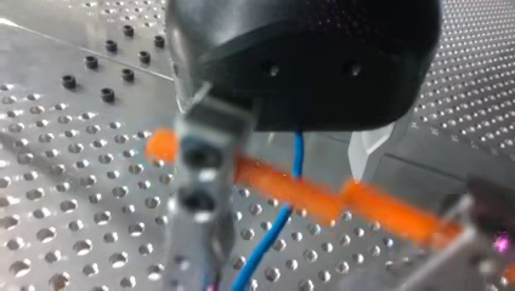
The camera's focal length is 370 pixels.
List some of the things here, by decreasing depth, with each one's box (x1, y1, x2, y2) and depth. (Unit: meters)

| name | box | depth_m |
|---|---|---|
| black screw | [123, 25, 134, 38] | 0.334 |
| black screw | [154, 35, 165, 48] | 0.333 |
| black screw | [138, 51, 151, 64] | 0.313 |
| black screw | [106, 40, 118, 52] | 0.313 |
| black screw | [84, 56, 98, 69] | 0.292 |
| black screw | [121, 69, 135, 82] | 0.291 |
| black screw | [101, 87, 115, 103] | 0.275 |
| black screw | [62, 75, 77, 90] | 0.270 |

